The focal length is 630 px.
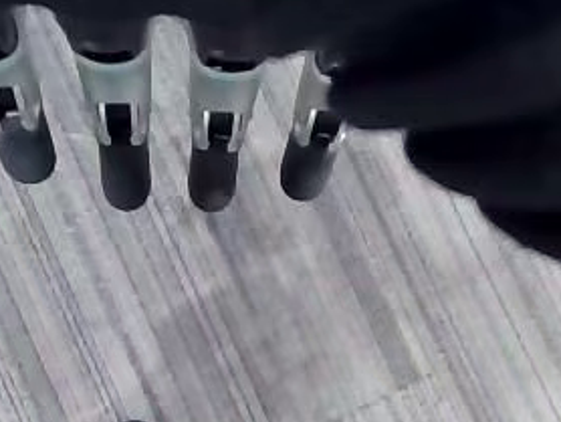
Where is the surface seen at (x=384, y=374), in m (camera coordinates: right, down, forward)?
(0.109, 0.173, 0.665)

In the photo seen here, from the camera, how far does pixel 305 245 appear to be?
0.681 meters

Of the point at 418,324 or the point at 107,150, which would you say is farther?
the point at 418,324

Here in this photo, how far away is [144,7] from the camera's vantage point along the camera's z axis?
0.089 metres

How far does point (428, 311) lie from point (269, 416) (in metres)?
0.208

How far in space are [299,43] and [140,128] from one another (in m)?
0.103

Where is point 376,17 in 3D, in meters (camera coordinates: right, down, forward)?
(0.009, -0.020, 0.072)

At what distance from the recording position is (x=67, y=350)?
1.902 ft

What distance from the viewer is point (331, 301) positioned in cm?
67.2

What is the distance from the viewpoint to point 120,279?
61.4 cm

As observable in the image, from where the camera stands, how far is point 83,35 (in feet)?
0.411

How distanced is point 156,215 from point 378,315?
0.258 m

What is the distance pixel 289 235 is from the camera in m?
0.679

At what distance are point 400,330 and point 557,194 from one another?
62.6cm

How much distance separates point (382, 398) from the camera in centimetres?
65.8

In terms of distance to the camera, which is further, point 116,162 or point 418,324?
point 418,324

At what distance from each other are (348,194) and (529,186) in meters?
0.633

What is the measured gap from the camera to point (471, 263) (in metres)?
0.726

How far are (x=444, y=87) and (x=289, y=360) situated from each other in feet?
1.938

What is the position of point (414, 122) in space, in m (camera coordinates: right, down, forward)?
(0.016, -0.010, 0.082)
